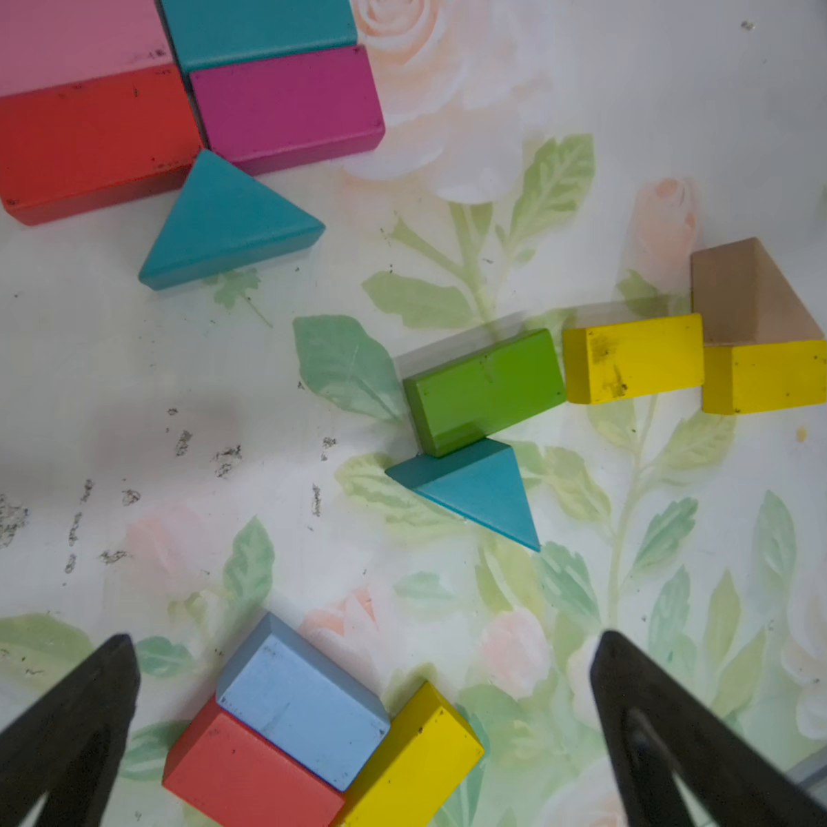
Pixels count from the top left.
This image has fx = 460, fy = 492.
the light-blue block at (x=286, y=690) fingertip range: 4 inches.
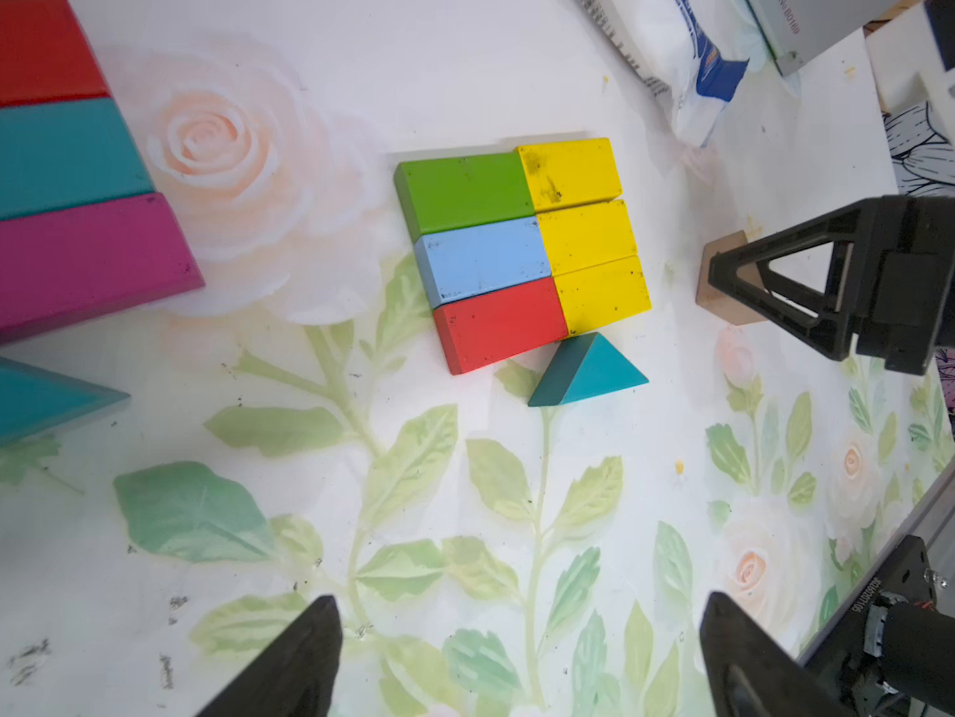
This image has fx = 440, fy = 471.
the light blue block at (x=68, y=173) fingertip range: 7 inches.
